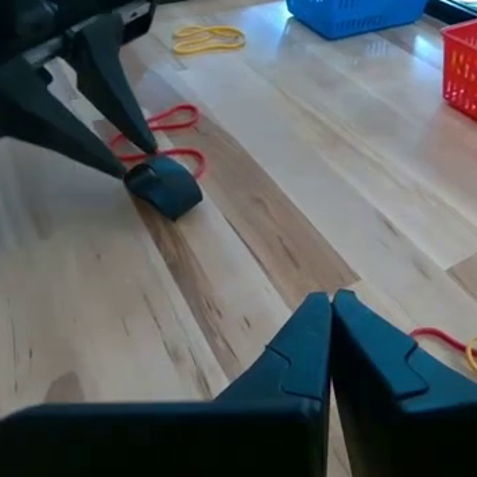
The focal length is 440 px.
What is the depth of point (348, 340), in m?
0.080
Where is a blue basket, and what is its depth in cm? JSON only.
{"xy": [342, 14], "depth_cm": 44.0}
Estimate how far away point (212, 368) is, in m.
0.200
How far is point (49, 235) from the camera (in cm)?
25.4
